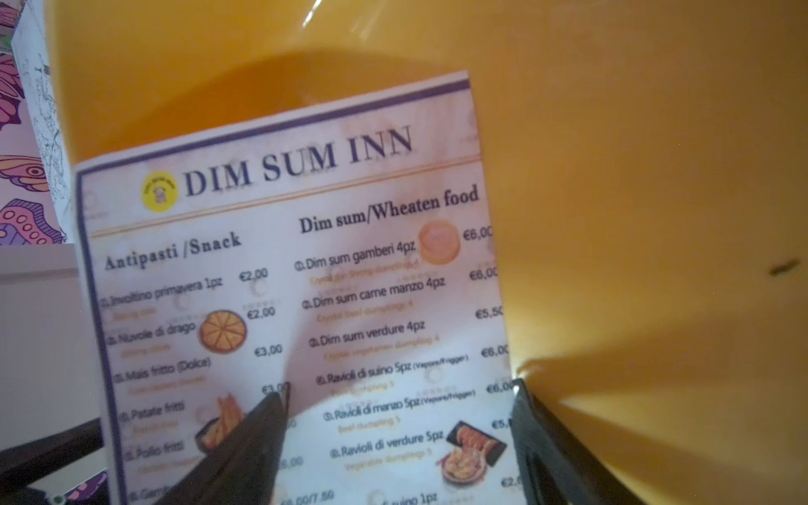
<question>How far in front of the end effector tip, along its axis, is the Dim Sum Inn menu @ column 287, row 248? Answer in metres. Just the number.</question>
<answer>0.022</answer>
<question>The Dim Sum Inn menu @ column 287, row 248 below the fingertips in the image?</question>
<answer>no</answer>
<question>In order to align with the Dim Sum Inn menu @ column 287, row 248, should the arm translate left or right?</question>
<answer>left</answer>
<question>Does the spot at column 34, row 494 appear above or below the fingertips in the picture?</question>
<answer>below</answer>
